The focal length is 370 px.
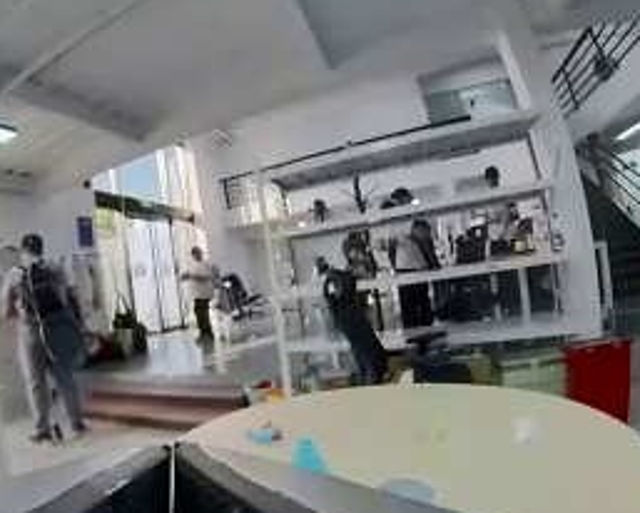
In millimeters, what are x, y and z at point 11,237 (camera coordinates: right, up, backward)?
(-3619, 261, -3460)

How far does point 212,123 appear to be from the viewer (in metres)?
3.346

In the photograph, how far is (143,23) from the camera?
2040mm

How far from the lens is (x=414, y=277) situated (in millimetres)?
2484

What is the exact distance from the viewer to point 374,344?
7.149 ft

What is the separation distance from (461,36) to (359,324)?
2.312 meters

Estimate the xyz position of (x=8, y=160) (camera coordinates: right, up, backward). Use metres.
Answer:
(-3.365, 1.162, -3.155)

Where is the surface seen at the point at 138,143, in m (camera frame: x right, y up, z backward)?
(-1.757, 1.187, -3.408)

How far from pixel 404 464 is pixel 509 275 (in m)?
3.576

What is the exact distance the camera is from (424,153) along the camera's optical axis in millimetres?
2800

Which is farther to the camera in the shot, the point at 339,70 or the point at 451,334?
the point at 339,70

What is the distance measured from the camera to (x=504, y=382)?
2.318 meters

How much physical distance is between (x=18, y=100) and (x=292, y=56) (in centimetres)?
220.1

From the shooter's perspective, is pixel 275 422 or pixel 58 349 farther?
pixel 58 349

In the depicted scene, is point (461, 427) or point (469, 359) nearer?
point (461, 427)

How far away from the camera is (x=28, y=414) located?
2836mm

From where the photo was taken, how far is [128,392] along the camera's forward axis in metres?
3.200

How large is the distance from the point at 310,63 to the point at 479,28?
1.351 m

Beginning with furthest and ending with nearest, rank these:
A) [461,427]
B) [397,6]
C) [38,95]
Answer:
[397,6], [38,95], [461,427]

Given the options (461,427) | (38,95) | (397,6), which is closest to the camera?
(461,427)

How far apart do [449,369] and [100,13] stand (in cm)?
284.5

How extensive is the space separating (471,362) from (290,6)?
7.635 feet

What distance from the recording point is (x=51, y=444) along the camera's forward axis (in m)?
2.259
